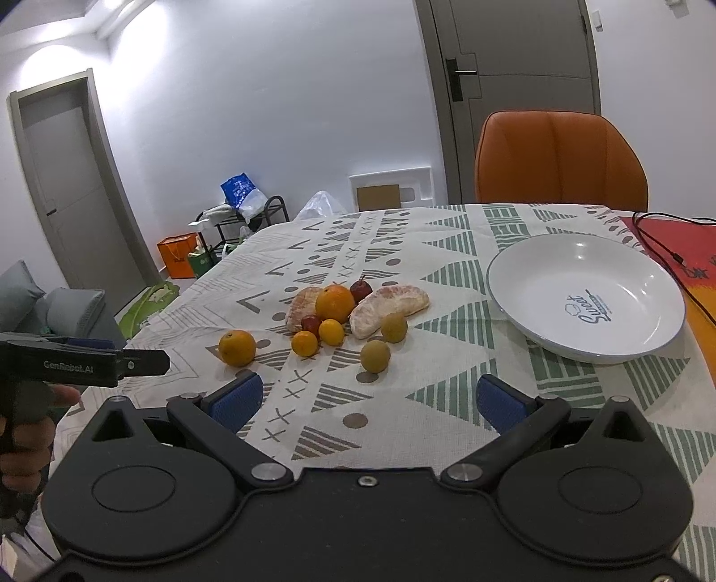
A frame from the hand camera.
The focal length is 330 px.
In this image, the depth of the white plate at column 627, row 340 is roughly 23 centimeters.
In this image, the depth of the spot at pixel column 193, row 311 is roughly 43 centimeters.
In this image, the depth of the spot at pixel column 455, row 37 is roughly 124 centimeters.
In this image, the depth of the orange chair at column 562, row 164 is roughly 69 centimeters.
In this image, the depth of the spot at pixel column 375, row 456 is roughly 21 centimeters.
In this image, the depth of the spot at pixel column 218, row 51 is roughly 149 centimeters.
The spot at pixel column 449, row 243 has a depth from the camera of 45 centimeters.
